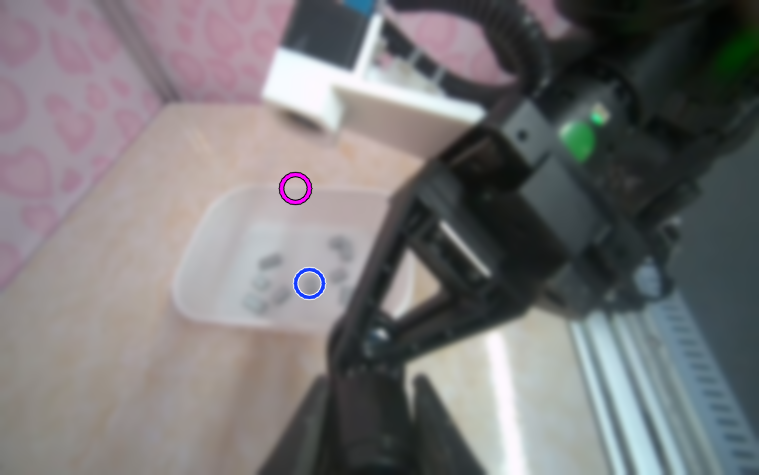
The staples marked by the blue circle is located 24.1 centimetres from the end effector's fingertips.
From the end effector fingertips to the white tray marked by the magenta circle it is 27.5 centimetres.
